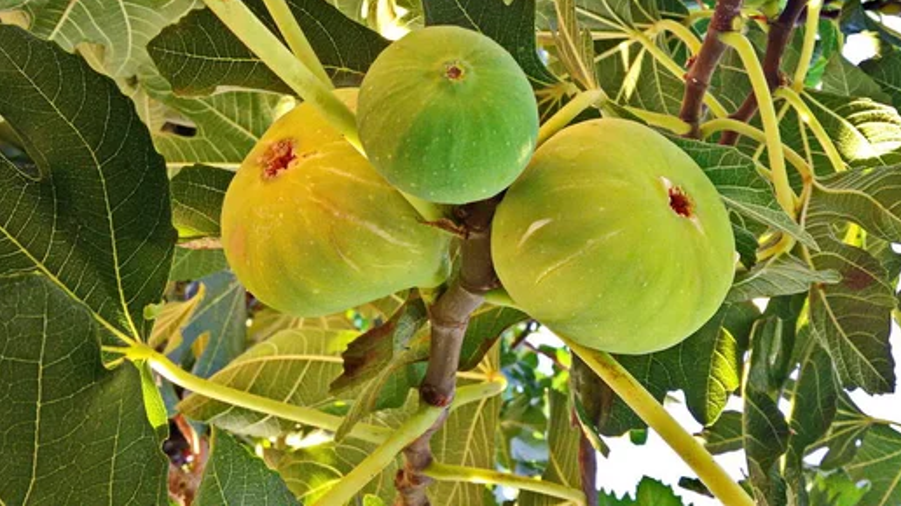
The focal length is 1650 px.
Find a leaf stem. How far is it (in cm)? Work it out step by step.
Location: (247, 396)
Edges: (124, 351), (383, 438)
Apparent span = √((383 − 124)² + (438 − 351)²) = 273 px
Actual span ≈ 6.7 cm
Distance = focal length × actual span / apparent span = 1650 × 6.7 / 273 = 40.5 cm
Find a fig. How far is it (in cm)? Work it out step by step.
Location: (615, 239)
Edges: (517, 180), (720, 302)
Apparent span = √((720 − 517)² + (302 − 180)²) = 237 px
Actual span ≈ 4.8 cm
Distance = focal length × actual span / apparent span = 1650 × 4.8 / 237 = 33.4 cm
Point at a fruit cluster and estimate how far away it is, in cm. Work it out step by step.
Location: (470, 145)
Edges: (243, 166), (732, 239)
Apparent span = √((732 − 243)² + (239 − 166)²) = 494 px
Actual span ≈ 10.0 cm
Distance = focal length × actual span / apparent span = 1650 × 10.0 / 494 = 33.4 cm
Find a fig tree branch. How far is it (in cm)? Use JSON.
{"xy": [777, 39], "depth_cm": 49.3}
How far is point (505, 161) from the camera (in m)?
0.319
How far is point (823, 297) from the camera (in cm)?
47.7
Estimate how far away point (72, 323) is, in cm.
33.4
